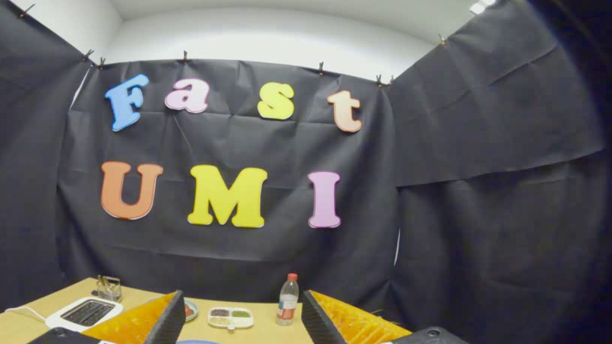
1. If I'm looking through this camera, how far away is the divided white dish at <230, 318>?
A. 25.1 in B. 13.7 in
A.
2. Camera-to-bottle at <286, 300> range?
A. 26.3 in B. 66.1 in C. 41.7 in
A.
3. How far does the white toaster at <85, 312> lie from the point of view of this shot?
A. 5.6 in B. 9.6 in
B.
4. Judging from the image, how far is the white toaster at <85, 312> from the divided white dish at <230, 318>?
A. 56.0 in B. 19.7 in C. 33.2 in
B.
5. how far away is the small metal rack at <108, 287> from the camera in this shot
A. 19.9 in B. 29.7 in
A.
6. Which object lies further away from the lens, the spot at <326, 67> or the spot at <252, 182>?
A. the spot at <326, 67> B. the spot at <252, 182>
A.
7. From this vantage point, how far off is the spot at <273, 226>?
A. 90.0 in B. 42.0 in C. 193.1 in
B.
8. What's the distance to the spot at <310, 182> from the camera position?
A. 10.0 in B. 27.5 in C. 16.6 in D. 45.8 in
D.
